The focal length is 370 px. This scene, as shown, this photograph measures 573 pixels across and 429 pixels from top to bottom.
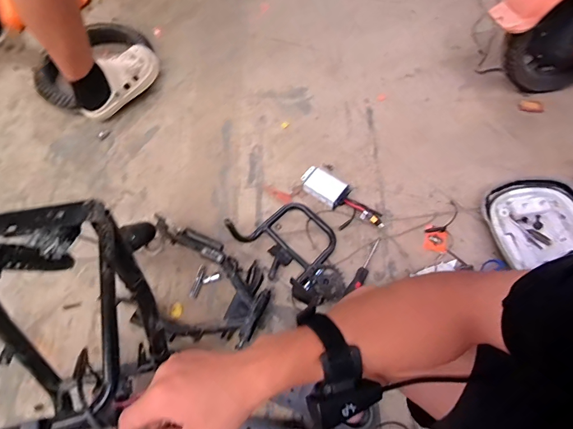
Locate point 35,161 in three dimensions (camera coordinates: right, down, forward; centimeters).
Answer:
(-71.8, -15.3, 105.6)

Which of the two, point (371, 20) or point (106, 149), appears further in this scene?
point (371, 20)

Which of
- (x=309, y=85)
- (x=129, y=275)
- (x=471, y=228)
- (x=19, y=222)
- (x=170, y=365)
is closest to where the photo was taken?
(x=170, y=365)

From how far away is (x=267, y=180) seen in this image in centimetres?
101.2

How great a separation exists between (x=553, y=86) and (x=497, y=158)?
1.020 feet

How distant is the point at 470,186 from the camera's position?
3.285 ft

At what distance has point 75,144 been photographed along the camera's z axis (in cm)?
107.8

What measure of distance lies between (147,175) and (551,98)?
121.5cm

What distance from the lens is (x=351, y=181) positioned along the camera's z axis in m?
1.010

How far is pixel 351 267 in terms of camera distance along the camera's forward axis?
879 mm

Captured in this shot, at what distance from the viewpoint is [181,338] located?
81.6 cm

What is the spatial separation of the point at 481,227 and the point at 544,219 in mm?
165

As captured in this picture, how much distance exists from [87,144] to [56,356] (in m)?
0.586

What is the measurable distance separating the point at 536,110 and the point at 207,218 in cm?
102.8

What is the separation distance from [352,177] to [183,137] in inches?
19.88

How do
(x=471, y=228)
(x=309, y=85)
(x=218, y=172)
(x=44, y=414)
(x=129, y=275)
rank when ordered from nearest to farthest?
(x=129, y=275)
(x=44, y=414)
(x=471, y=228)
(x=218, y=172)
(x=309, y=85)

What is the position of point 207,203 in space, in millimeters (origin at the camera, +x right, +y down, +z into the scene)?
(-212, -31, 987)

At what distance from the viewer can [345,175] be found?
1015mm

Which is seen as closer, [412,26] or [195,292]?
[195,292]

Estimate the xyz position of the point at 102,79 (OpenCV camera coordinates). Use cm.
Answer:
(-51.3, -37.7, 102.9)

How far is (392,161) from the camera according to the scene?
1.033 metres

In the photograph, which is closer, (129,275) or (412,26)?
(129,275)

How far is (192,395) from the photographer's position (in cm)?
30.7
